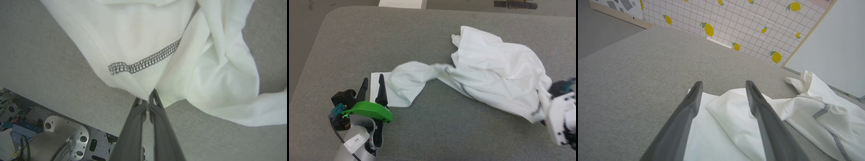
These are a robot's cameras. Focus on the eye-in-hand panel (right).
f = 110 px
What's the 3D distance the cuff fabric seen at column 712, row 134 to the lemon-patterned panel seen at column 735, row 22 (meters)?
Approximately 0.794 m.
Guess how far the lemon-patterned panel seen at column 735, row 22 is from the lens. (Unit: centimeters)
That's 78.5 cm.
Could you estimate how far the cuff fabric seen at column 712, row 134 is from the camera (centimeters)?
Maybe 16.1 cm.
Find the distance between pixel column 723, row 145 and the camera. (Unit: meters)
Approximately 0.155 m.
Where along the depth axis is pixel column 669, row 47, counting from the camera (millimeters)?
About 287 mm from the camera.
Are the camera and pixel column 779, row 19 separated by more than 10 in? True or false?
True.
